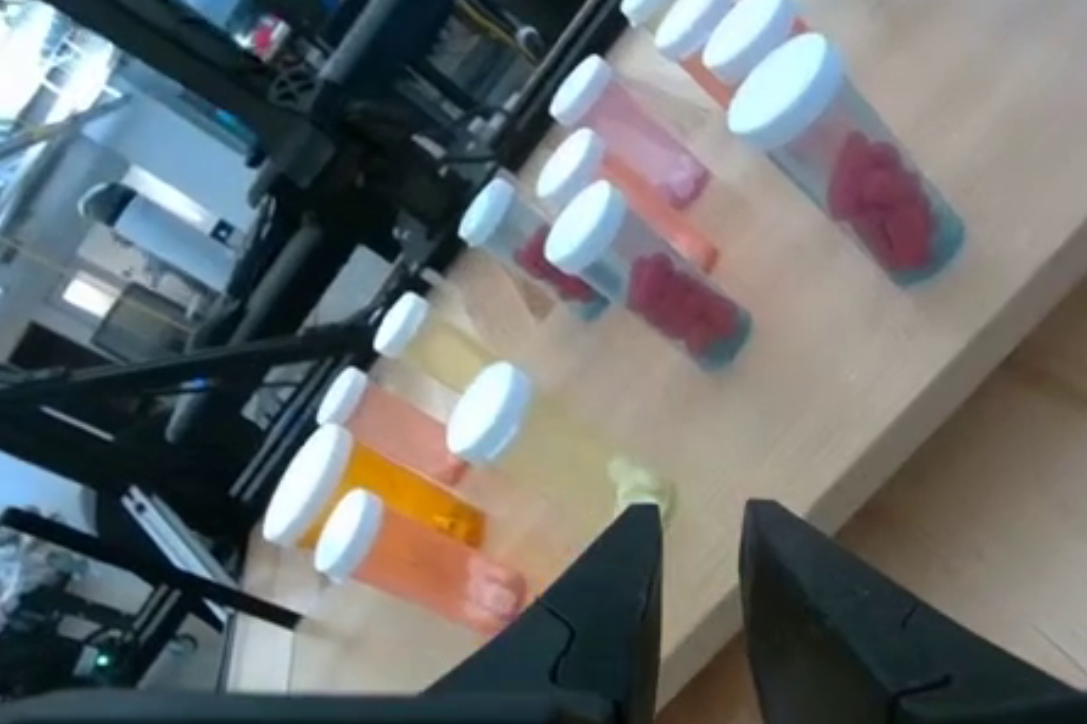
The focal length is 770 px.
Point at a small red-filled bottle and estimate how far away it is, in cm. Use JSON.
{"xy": [381, 552], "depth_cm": 23.7}
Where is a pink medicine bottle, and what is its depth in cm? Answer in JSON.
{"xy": [593, 103], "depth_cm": 27.7}
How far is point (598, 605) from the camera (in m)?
0.07
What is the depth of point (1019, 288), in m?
0.17
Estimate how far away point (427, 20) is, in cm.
102.7
